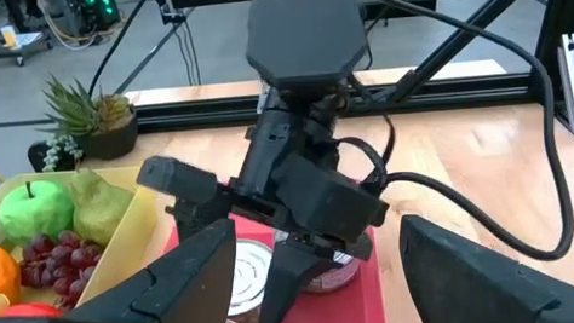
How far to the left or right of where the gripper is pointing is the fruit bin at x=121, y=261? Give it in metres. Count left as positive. +0.165
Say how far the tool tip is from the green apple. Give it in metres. 0.414
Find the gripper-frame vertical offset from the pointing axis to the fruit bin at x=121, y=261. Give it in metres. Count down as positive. +0.167
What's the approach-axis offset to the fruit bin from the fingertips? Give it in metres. 0.227
